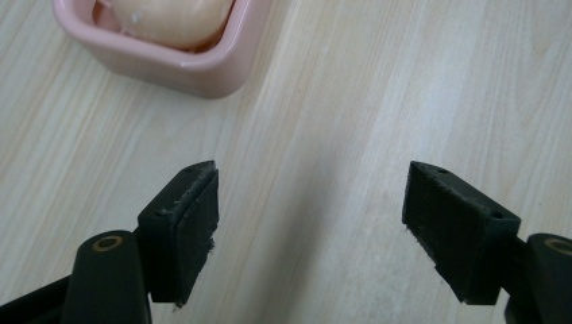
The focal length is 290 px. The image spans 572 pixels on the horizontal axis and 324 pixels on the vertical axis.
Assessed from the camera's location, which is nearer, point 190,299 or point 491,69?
point 190,299

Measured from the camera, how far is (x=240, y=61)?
5.50 inches

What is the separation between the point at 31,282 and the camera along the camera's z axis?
143 millimetres

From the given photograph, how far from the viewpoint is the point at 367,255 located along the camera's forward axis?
150 mm

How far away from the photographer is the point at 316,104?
0.520 feet

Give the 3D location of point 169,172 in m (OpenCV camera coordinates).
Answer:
(-0.060, 0.005, 0.151)

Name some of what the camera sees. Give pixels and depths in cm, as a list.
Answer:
- dish [196, 64]: 12.6 cm

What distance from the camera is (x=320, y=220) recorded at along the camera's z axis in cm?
15.1

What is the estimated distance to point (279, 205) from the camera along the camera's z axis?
0.151 metres

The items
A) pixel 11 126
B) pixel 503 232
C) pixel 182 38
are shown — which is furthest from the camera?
pixel 11 126

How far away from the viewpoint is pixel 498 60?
166 mm

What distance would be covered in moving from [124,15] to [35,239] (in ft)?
0.387

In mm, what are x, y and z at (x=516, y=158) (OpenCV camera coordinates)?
(126, -2, 159)

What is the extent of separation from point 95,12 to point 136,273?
0.140 meters

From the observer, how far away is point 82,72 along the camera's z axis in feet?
0.512

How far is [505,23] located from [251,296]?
0.681 feet

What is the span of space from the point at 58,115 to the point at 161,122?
54mm
